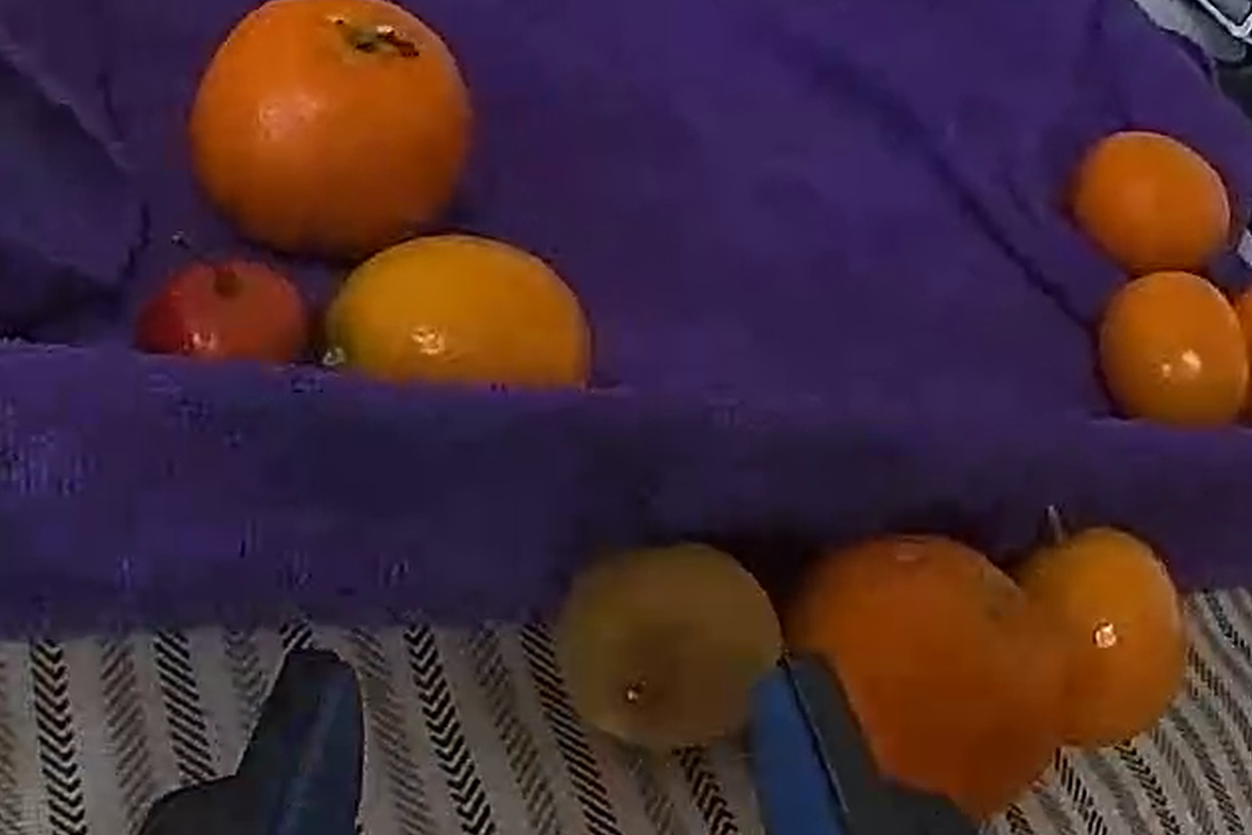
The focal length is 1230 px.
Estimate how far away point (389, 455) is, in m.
0.13
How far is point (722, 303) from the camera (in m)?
0.21
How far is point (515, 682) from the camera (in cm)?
15.5
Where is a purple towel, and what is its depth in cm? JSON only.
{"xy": [782, 108], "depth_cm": 26.8}
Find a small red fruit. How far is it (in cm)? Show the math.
Pixel: (230, 307)
Endpoints: (145, 305), (310, 314)
Apparent size = sqrt((310 - 145)^2 + (314 - 305)^2) = 165 px
Actual size: about 2.1 cm
Distance = focal length * actual size / apparent size = 1230 * 2.1 / 165 = 15.7 cm
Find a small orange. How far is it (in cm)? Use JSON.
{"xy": [1171, 333], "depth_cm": 22.3}
